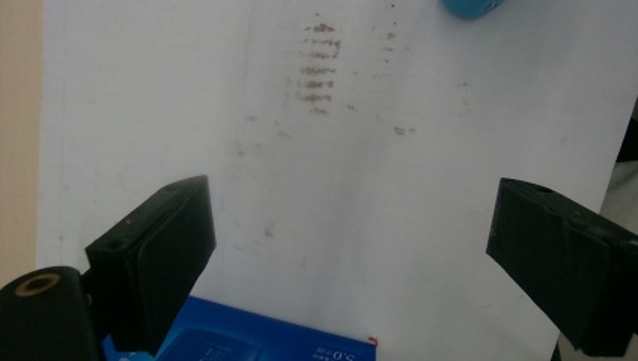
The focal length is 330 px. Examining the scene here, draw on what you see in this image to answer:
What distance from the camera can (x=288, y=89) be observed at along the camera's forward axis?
0.904 ft

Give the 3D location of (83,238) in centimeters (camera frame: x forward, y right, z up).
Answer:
(32.9, -23.9, -5.8)

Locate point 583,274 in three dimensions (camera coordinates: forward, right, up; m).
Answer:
(0.063, 0.052, -0.018)

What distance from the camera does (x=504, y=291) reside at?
0.881ft

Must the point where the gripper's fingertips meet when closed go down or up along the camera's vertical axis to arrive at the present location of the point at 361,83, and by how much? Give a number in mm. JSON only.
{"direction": "up", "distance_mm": 87}

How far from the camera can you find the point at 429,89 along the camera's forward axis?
258 mm

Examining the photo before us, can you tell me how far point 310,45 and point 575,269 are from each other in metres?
0.247

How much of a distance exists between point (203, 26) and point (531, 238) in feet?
0.960

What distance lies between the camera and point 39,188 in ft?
1.082

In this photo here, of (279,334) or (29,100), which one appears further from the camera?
(29,100)

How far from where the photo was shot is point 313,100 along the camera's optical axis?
0.896 ft

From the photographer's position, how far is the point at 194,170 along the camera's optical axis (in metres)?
0.299

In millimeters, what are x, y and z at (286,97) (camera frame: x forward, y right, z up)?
(276, -28, 71)

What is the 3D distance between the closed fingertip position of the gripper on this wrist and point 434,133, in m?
0.175

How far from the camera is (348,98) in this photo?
0.268m

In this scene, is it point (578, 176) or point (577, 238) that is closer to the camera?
point (577, 238)

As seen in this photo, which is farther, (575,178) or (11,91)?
(11,91)

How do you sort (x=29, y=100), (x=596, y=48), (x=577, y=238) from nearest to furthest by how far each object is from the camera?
(x=577, y=238) < (x=596, y=48) < (x=29, y=100)

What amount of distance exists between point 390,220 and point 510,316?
12.8cm

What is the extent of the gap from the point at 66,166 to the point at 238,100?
19.2 centimetres

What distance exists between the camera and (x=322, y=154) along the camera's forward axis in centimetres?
27.8

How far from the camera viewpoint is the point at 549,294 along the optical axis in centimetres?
7.2

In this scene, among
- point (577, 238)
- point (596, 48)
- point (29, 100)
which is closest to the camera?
point (577, 238)

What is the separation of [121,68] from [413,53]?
259 millimetres

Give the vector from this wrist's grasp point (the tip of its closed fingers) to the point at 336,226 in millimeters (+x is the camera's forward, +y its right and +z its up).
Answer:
(170, 5, -32)

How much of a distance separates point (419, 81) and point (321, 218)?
138 millimetres

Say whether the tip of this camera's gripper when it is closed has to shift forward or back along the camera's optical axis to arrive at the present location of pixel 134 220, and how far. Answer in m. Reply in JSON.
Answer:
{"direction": "back", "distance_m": 0.040}
